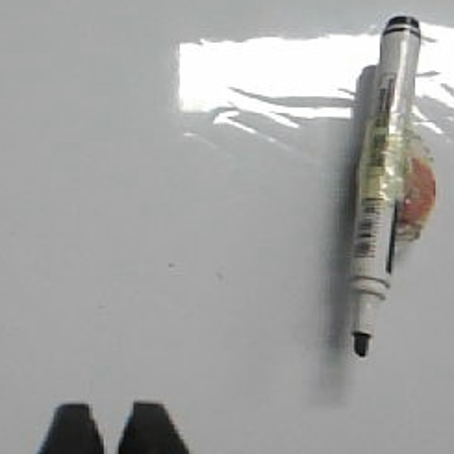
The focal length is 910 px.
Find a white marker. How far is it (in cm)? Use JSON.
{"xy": [382, 152], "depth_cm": 33.9}
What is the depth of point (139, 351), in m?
0.335
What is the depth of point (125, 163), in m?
0.362
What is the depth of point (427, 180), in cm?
34.9
